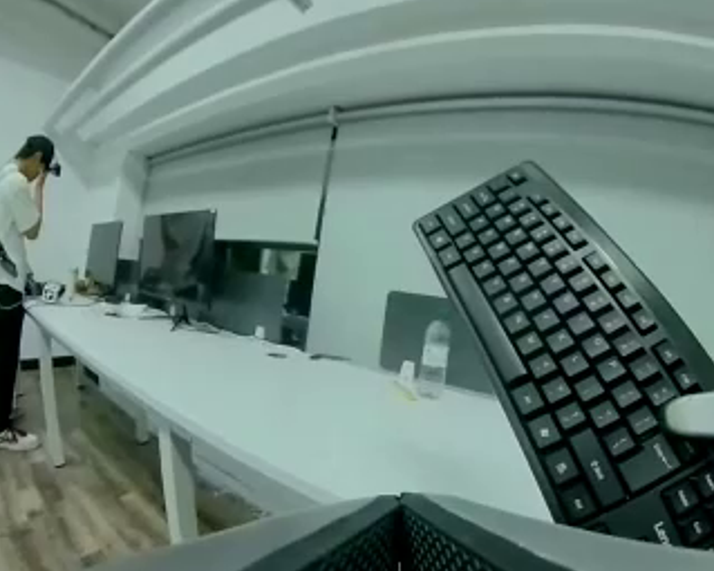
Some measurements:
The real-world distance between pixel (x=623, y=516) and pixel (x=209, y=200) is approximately 230.4 cm.
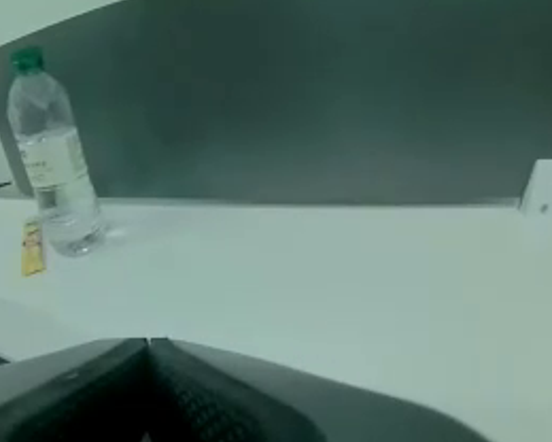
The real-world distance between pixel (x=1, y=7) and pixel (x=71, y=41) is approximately 56.6 cm.
